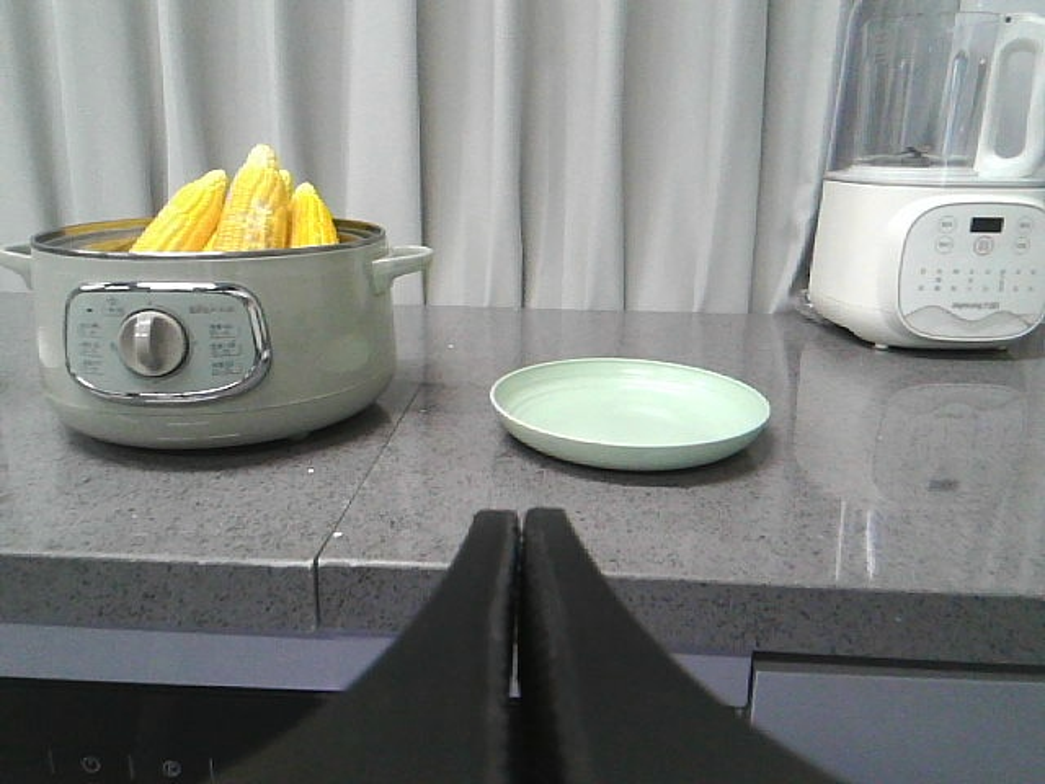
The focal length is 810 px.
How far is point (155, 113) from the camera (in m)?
1.004
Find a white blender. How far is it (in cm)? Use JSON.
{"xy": [931, 229], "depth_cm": 76.1}
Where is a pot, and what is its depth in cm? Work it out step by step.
Pixel: (168, 350)
Endpoints: (216, 253), (216, 446)
Apparent size = 446 - 253 = 193 px
Actual size ≈ 12.2 cm
Distance = focal length · actual size / apparent size = 810 · 12.2 / 193 = 51.2 cm
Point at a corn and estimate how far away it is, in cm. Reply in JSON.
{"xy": [183, 227], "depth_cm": 62.8}
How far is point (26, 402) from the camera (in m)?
0.641
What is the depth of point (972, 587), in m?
0.400
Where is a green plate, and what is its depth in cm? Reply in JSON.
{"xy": [632, 415], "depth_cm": 60.8}
